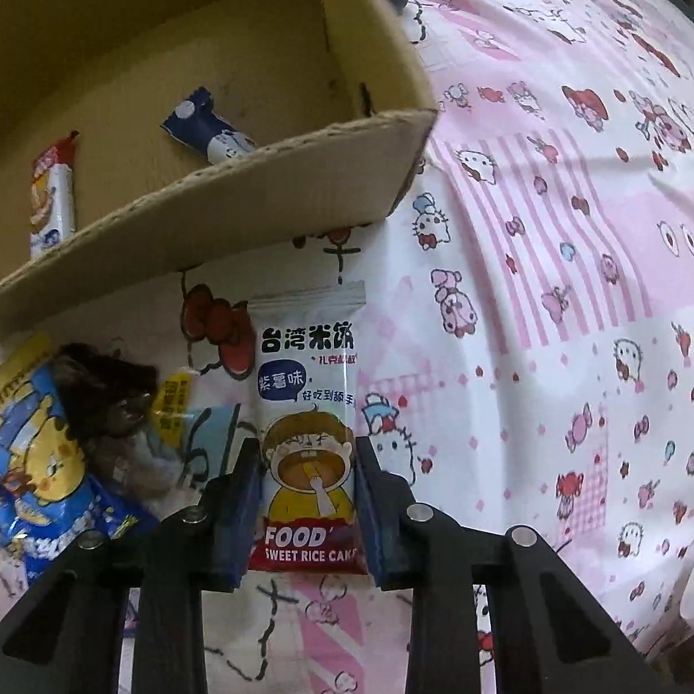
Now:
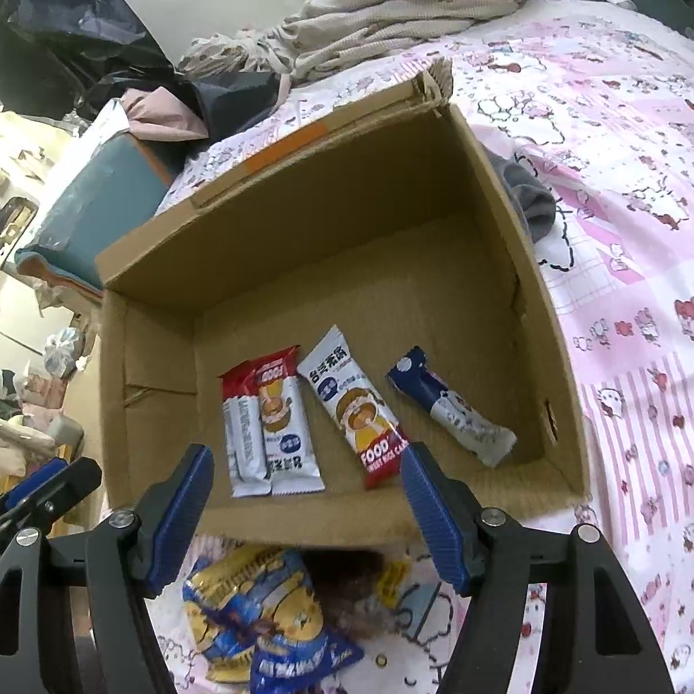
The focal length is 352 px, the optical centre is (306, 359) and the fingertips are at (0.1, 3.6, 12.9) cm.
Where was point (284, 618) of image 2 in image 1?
[37, 467]
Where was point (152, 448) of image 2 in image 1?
out of view
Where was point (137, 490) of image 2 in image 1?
out of view
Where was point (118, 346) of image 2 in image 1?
out of view
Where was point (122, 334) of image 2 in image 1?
out of view
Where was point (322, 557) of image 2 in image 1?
[79, 377]
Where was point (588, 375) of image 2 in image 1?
[444, 132]
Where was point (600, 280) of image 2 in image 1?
[460, 51]
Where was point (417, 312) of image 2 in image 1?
[211, 63]
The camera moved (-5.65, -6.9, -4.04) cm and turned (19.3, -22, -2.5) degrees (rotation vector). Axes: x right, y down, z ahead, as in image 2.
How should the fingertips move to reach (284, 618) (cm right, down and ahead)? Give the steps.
Match in image 1: (37, 467)
Lens distortion: too large to triangulate
Estimated depth ≈ 16.2 cm
Right of the camera ≈ -1.3 cm
Down from the camera ≈ 14.9 cm
From the fingertips = (right, down, depth) − fingertips = (-1.3, 14.9, 16.2) − (0.1, 3.6, 12.9) = (-1.4, 11.3, 3.3) cm
Is that point where the fingertips would close? no
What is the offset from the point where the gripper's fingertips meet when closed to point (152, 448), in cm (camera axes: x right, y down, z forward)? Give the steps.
Match in image 1: out of view, so can't triangulate
Estimated depth ≈ 25.5 cm
Right of the camera ≈ -12.3 cm
Down from the camera ≈ 7.1 cm
From the fingertips = (right, down, depth) − fingertips = (-12.3, 7.1, 25.5) − (0.1, 3.6, 12.9) = (-12.4, 3.5, 12.6) cm
Is that point where the fingertips would close? no
